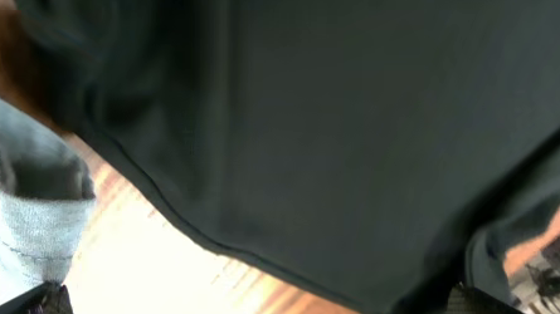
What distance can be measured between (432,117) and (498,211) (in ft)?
0.287

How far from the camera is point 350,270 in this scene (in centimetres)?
24.1

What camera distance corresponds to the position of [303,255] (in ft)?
0.728

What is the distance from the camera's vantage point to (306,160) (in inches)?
7.54

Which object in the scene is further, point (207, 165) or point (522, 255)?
point (522, 255)

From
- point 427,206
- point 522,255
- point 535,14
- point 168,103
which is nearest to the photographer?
point 168,103

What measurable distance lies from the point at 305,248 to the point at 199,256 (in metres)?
0.056

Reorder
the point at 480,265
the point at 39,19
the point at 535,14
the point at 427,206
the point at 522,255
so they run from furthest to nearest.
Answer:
the point at 522,255 > the point at 480,265 > the point at 427,206 > the point at 535,14 > the point at 39,19

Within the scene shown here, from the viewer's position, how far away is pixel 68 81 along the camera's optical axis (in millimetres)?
125

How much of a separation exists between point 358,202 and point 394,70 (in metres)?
0.071

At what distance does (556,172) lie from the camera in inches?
9.58

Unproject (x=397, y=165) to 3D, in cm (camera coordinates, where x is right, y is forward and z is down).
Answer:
(6.0, 21.2, 0.4)

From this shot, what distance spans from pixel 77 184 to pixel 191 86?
0.054 metres

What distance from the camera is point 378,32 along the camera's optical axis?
17.1 centimetres

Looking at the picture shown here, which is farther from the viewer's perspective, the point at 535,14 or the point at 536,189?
the point at 536,189

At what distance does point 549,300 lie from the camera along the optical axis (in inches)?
77.98

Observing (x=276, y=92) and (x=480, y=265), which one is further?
(x=480, y=265)

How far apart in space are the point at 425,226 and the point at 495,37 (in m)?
0.110

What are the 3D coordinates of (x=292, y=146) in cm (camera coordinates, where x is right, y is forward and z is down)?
(0.5, 18.5, -0.5)

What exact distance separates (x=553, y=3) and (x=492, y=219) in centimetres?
12.2

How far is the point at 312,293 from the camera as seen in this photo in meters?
0.240

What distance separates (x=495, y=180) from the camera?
0.243 m

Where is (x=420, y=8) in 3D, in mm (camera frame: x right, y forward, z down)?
(58, 172, -62)
